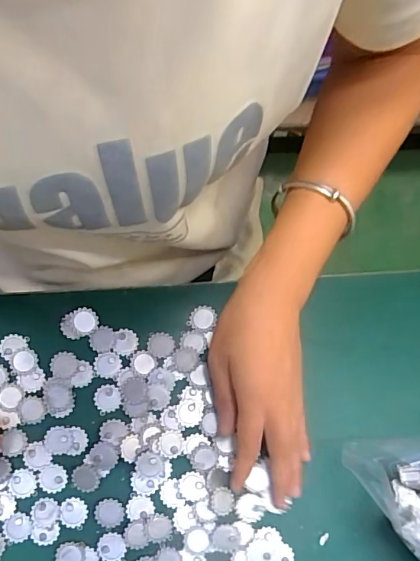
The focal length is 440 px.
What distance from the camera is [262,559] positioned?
0.287 metres

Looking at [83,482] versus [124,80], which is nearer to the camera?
[124,80]

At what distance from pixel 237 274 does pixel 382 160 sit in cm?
16.3

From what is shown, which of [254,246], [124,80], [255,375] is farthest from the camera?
[254,246]

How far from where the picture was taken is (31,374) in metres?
0.316

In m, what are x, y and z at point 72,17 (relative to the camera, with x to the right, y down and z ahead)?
(-0.053, -0.094, 0.188)

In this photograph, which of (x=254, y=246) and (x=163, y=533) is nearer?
(x=163, y=533)

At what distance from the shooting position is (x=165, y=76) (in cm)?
20.0

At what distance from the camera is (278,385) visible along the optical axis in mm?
298

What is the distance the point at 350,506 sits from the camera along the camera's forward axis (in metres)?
0.315

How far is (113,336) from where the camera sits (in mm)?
336

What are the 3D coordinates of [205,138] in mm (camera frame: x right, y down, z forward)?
(-4, -61, 225)

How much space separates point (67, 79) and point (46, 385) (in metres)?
0.207

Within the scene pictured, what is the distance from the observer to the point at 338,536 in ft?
1.006

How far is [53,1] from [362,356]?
1.001ft

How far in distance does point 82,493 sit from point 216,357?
0.457ft

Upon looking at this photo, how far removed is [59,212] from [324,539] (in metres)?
0.287

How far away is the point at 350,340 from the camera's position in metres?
0.372

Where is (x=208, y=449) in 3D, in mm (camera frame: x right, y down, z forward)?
(-1, 127, 313)

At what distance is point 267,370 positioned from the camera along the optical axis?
0.970 feet

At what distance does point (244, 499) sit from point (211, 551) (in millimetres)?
45

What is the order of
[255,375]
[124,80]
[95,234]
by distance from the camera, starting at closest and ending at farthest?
[124,80]
[95,234]
[255,375]

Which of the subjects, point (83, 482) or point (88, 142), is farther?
point (83, 482)
